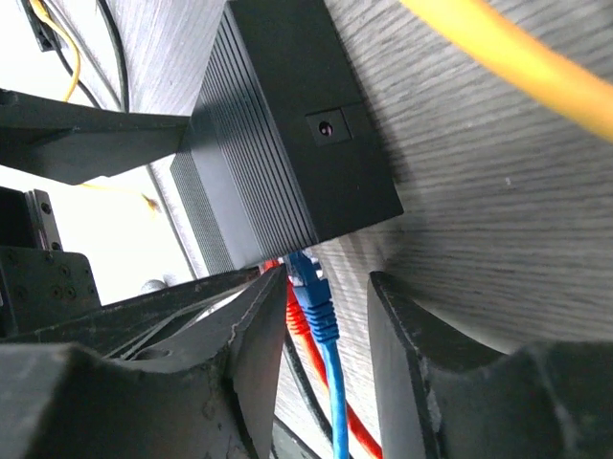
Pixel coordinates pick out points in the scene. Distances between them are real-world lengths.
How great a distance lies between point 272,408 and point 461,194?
0.079 m

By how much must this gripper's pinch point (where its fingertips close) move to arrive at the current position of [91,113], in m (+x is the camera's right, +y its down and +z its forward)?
(-0.091, -0.064, 0.020)

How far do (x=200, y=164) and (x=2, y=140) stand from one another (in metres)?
0.069

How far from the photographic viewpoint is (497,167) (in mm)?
89

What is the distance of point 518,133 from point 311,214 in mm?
51

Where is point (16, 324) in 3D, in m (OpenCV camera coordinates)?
(-0.103, 0.034, 0.153)

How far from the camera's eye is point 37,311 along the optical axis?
0.537 ft

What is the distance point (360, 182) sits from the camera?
0.368 feet

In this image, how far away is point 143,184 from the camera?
48.3cm

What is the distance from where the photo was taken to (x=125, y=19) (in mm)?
278

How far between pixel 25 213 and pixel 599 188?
21.9 centimetres

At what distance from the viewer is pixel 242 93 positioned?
4.59 inches

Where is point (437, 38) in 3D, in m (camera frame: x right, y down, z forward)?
(0.029, -0.042, 0.089)

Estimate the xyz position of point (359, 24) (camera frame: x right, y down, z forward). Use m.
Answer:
(0.014, -0.053, 0.107)

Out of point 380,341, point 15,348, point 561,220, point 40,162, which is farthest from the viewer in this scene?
point 40,162

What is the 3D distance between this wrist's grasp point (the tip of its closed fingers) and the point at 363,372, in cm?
7.2

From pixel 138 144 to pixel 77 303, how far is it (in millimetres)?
75

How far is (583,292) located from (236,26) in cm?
10.3

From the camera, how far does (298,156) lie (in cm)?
10.7

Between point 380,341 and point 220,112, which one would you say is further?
point 220,112

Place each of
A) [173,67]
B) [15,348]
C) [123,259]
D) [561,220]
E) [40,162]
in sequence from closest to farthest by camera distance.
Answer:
[15,348] < [561,220] < [40,162] < [173,67] < [123,259]

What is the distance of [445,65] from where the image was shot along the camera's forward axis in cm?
9.0

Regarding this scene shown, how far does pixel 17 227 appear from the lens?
0.192 m

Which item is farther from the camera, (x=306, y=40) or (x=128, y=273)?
(x=128, y=273)

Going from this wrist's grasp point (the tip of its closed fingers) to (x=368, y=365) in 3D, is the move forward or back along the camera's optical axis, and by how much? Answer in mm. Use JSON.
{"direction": "forward", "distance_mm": 39}

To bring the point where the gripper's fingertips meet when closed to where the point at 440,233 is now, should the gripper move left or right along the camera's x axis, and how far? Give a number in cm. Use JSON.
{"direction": "right", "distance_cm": 3.1}
